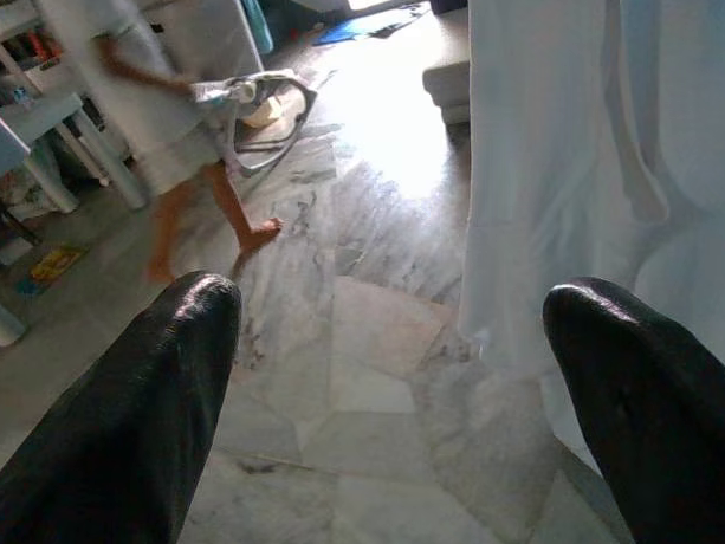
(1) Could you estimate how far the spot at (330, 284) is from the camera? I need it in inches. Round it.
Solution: Maybe 47 in.
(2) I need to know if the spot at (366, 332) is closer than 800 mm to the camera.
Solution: no
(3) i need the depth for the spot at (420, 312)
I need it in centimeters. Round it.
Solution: Maybe 103 cm.
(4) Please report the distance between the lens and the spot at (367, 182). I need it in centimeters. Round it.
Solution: It's about 146 cm away.
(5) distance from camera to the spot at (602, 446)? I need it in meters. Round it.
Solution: About 0.08 m from the camera.
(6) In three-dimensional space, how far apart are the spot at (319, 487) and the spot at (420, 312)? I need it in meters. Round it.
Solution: Somewhere around 0.40 m.
